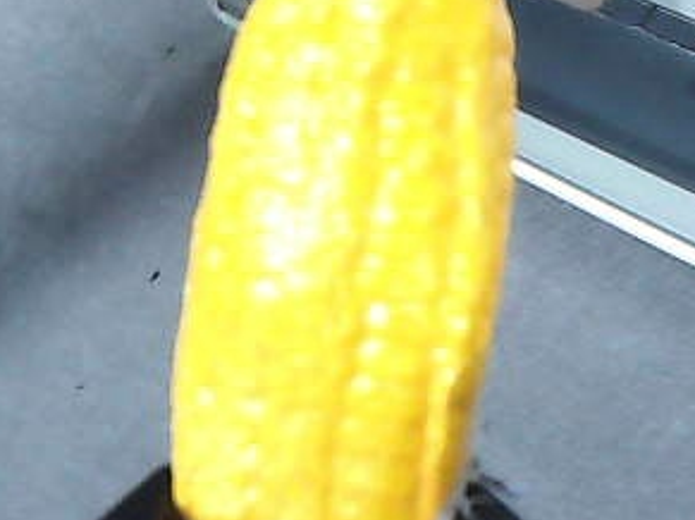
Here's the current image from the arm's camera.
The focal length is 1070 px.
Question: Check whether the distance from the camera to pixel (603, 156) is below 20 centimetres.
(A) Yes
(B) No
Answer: (B)

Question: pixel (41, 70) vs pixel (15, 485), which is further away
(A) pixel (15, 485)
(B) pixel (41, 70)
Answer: (B)

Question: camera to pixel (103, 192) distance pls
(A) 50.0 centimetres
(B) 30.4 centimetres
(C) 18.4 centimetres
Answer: (A)

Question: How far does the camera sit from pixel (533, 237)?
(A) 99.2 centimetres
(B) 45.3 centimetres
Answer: (B)

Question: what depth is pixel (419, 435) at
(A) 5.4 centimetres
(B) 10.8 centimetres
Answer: (B)

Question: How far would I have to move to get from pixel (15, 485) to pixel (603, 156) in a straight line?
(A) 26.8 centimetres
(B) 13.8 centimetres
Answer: (A)

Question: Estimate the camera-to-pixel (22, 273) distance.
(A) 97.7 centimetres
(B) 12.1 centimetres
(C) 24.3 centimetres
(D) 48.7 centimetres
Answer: (D)

